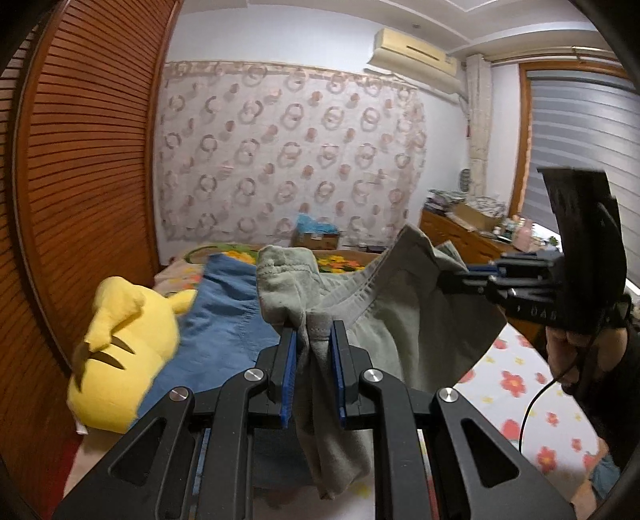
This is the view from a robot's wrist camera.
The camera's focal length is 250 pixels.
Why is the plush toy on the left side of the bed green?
It isn't green; the plush toy is yellow.
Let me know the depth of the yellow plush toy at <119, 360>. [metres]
I'd say 0.32m.
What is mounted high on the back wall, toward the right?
An air conditioner
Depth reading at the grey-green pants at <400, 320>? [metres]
Around 0.15m.
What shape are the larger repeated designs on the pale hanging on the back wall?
They are ring-shaped, like round wreaths.
